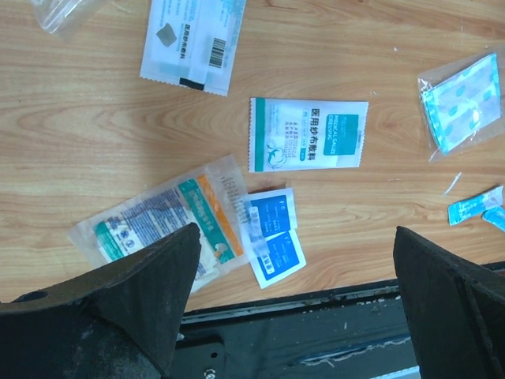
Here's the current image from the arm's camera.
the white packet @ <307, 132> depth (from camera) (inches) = 11.2
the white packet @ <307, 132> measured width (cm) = 5.8
